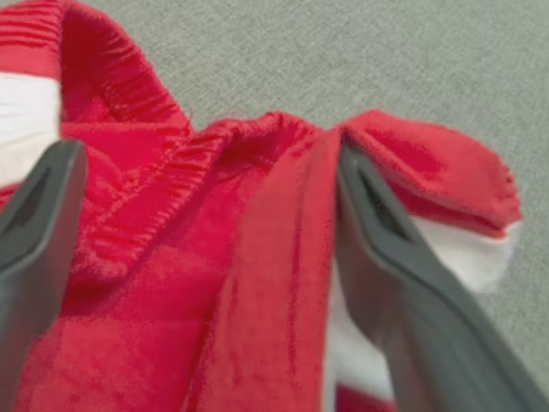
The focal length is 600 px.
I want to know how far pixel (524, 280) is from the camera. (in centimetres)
21.9 centimetres
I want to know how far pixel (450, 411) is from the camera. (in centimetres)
7.1 centimetres
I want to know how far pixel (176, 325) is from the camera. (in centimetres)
12.6 centimetres
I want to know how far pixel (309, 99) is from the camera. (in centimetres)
22.4 centimetres
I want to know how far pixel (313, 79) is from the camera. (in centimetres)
23.2 centimetres
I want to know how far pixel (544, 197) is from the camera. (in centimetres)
25.2 centimetres
